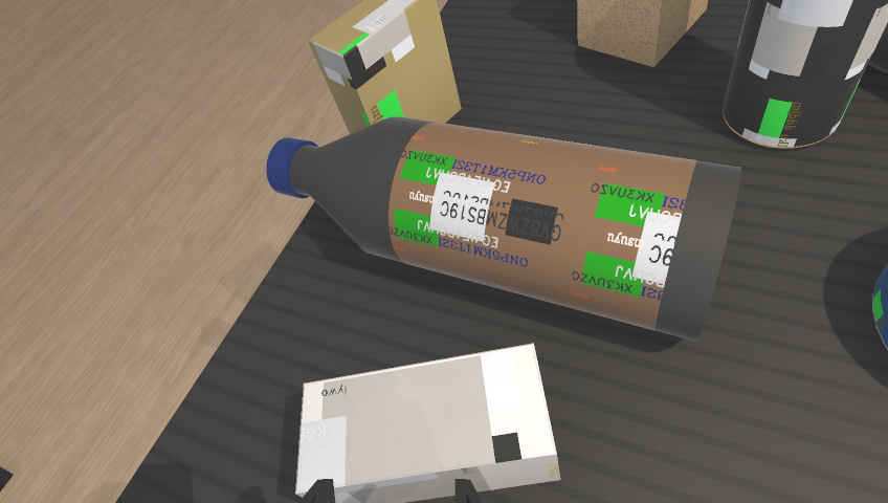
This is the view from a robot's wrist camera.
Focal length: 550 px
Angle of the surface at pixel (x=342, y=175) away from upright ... 47 degrees
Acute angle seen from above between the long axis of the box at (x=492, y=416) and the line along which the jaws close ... 5 degrees
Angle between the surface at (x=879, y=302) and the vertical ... 0 degrees
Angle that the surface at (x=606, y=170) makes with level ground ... 5 degrees
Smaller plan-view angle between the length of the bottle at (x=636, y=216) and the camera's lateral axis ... 25 degrees
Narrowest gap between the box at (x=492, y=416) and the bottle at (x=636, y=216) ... 2.3 cm
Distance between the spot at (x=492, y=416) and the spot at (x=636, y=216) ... 8.4 cm
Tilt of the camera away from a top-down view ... 38 degrees
